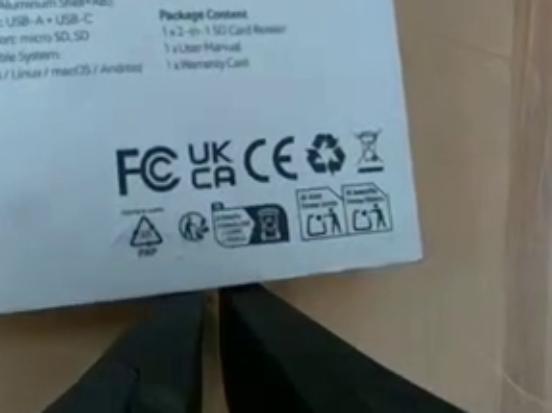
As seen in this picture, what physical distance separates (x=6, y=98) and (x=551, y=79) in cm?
11.0

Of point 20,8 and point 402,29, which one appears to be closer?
point 20,8

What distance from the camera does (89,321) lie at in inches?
3.58

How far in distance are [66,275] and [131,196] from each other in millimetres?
14

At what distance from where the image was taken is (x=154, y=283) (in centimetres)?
8.3

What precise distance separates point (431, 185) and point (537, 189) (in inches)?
0.86

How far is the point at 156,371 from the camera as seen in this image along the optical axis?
0.226 feet

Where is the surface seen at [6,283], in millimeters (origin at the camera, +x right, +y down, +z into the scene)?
(-35, 10, 76)

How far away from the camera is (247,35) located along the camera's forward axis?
0.298 ft

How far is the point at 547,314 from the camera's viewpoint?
0.393 ft

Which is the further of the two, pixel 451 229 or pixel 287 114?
pixel 451 229

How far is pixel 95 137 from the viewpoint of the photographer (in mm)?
82

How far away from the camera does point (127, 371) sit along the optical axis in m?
0.07

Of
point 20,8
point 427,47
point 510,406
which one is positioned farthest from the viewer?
point 427,47

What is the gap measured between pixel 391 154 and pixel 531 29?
0.06 meters

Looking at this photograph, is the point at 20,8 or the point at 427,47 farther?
the point at 427,47

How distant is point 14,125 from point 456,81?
8.8cm

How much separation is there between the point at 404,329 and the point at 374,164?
30 millimetres

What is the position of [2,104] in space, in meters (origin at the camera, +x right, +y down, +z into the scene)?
(-0.037, -0.014, 0.078)

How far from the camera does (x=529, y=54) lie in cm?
14.0

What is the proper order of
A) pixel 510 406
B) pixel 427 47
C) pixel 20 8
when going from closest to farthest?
pixel 20 8 → pixel 510 406 → pixel 427 47

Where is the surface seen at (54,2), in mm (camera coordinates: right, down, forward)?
(-30, -28, 81)

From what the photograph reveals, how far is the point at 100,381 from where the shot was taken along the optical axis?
0.07 meters
